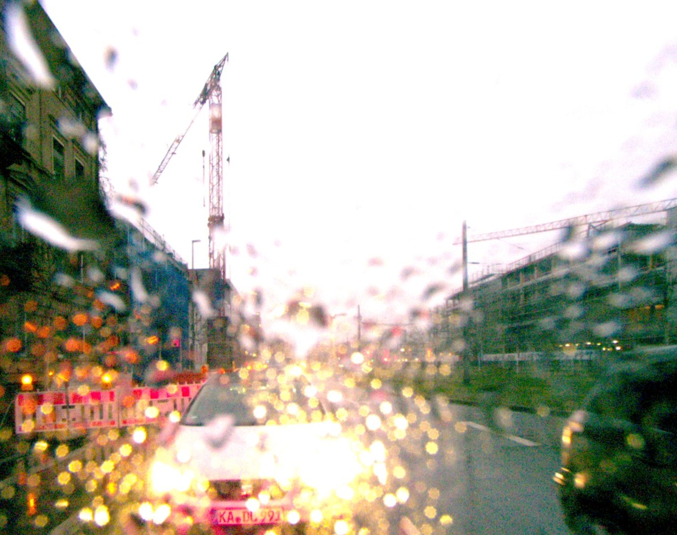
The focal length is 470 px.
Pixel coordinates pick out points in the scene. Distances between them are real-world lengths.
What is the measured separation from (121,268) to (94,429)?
54.8 ft

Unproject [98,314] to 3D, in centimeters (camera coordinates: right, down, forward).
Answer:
(-1230, 233, 2242)

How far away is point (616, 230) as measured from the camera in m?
72.3

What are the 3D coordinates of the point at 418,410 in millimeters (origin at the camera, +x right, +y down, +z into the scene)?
(2377, 4380, 14009)

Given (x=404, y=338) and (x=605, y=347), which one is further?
(x=605, y=347)

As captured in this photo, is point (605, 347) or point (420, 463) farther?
point (605, 347)

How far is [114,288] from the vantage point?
2332cm

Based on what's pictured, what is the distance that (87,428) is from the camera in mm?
9518

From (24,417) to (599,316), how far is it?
79.9 m

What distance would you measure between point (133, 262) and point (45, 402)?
15.5m

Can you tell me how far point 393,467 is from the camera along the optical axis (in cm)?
678

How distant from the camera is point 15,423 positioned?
955cm

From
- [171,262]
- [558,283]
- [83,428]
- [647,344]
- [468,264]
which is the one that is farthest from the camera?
[558,283]

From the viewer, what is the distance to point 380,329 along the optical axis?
53.2 meters

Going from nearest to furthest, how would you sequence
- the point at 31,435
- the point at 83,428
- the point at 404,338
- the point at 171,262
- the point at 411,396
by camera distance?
1. the point at 31,435
2. the point at 83,428
3. the point at 411,396
4. the point at 171,262
5. the point at 404,338

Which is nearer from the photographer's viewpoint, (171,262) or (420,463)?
(420,463)

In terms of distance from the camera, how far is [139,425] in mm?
10136

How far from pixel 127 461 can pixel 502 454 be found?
802cm

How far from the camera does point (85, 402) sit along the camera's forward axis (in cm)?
960

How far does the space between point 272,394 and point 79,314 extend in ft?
62.5

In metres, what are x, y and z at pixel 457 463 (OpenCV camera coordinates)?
(1.82, 3.04, 7.06)

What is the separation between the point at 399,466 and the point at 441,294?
1077 inches

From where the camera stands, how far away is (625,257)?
71217 millimetres
